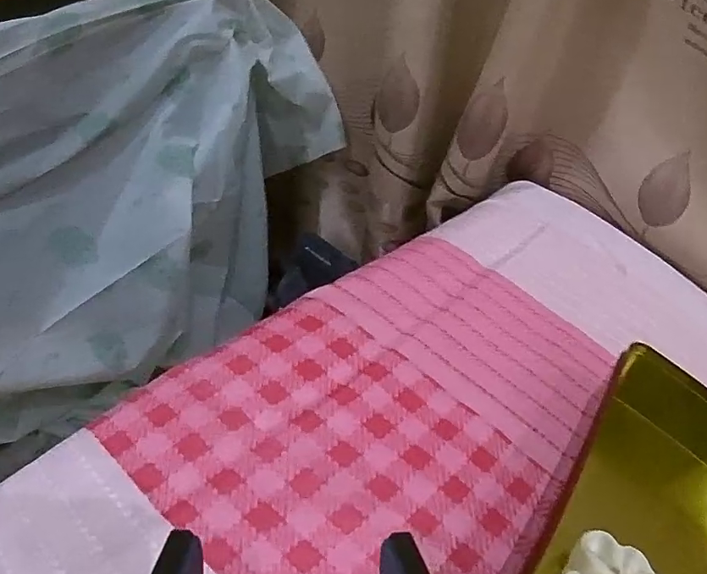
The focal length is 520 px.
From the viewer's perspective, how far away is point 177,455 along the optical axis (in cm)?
22.7

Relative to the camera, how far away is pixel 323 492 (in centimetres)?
22.5

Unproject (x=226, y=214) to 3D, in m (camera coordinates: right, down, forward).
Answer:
(-0.177, -0.107, 0.725)

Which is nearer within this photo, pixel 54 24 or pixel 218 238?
pixel 54 24

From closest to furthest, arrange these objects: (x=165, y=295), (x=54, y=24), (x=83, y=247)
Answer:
(x=54, y=24)
(x=83, y=247)
(x=165, y=295)

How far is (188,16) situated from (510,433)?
1.967ft

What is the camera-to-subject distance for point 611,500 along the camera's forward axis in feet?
0.806

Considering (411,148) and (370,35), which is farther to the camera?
(370,35)

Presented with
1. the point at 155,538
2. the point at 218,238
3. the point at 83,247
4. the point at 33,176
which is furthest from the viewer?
the point at 218,238

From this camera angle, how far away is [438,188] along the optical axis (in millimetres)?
552

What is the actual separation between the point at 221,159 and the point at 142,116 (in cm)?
11.9

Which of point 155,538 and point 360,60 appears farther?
point 360,60

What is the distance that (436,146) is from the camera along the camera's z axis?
0.557 m

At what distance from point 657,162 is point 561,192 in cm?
12.1

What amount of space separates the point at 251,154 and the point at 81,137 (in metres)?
0.268

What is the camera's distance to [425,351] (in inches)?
12.27

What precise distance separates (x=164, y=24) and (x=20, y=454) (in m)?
0.621

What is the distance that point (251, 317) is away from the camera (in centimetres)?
87.3

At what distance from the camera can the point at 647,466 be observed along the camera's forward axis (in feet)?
0.878

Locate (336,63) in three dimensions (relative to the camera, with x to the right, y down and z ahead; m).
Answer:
(-0.015, -0.322, 0.695)

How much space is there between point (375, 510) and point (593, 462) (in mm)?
136

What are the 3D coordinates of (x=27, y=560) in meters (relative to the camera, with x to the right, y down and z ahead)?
(-0.142, 0.114, 0.170)

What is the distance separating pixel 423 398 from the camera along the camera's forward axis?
0.282 meters
